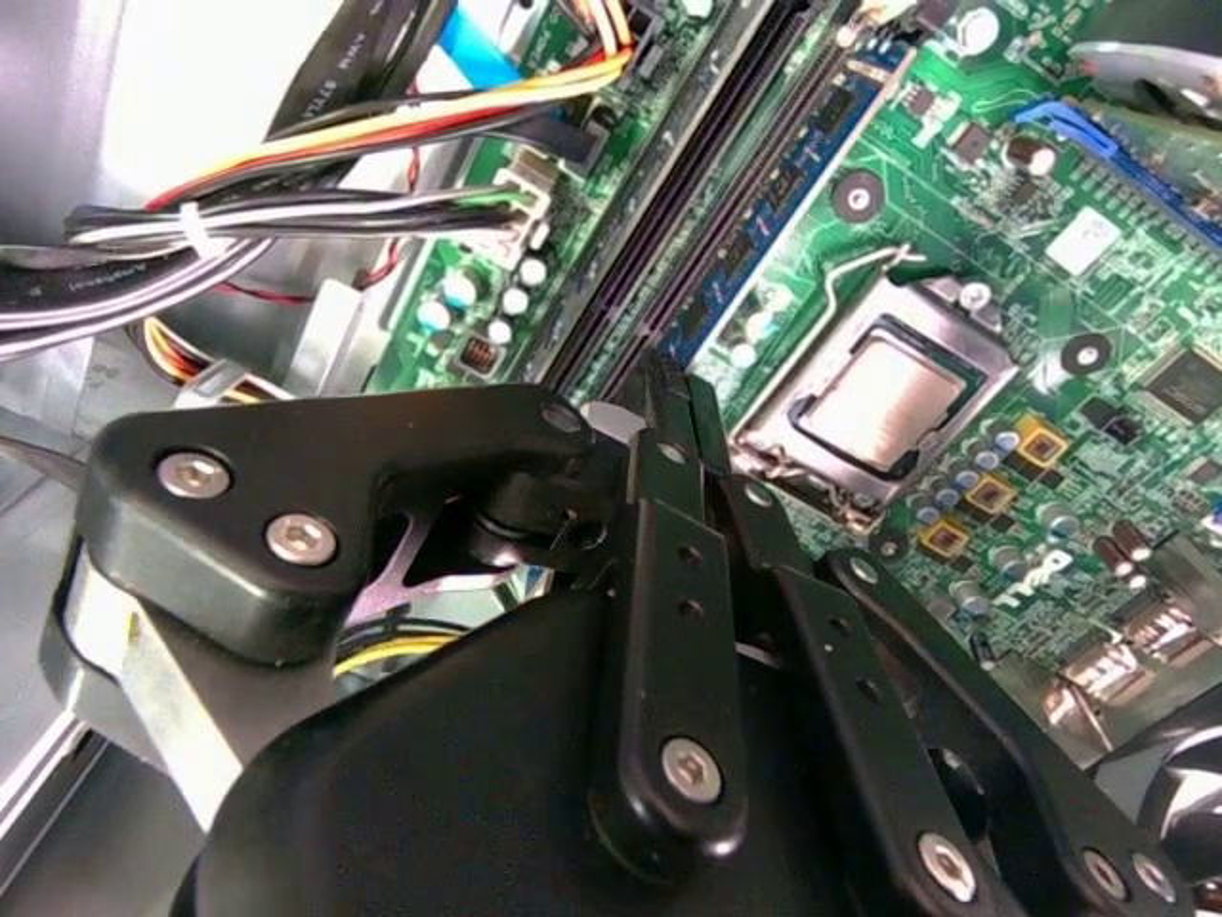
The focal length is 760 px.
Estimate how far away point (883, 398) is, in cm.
19.5
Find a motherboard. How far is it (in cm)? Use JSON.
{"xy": [936, 268], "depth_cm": 18.1}
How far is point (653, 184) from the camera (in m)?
0.166
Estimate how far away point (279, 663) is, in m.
0.074
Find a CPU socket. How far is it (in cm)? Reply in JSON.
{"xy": [871, 400], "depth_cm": 19.6}
